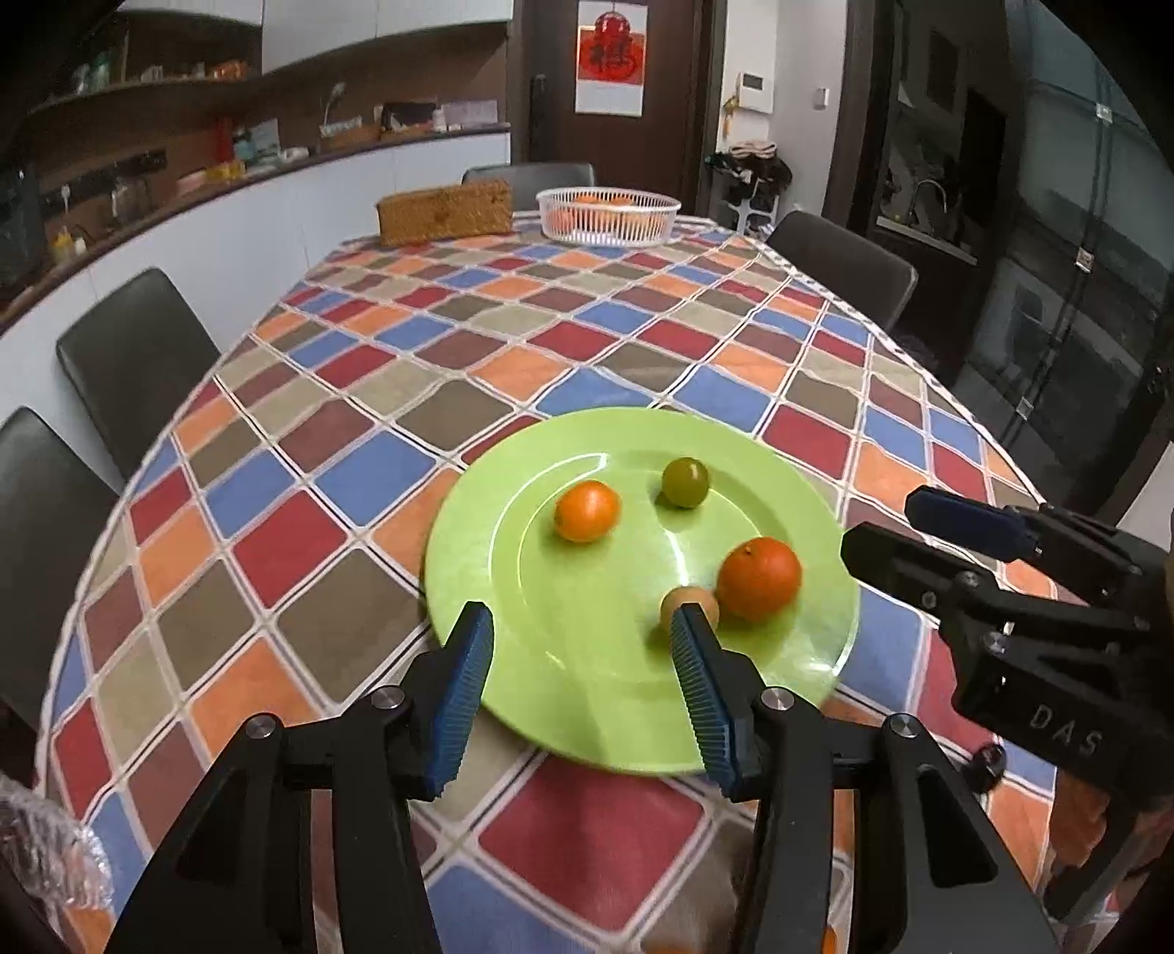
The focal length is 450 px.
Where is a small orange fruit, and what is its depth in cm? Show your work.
Position in the image: (588, 508)
Endpoints: (561, 536), (610, 488)
Span in pixels = √((610 - 561)² + (536 - 488)²) = 69 px
Real span ≈ 3.4 cm
Depth = focal length · real span / span in pixels = 450 · 3.4 / 69 = 22.2 cm
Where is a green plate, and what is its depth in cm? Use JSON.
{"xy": [580, 677], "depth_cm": 17.8}
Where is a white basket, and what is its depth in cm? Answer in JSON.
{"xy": [633, 220], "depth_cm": 63.9}
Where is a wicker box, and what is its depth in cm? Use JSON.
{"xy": [478, 207], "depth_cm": 67.9}
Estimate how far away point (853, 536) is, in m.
0.127
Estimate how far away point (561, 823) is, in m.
0.141
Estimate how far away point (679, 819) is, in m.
0.142
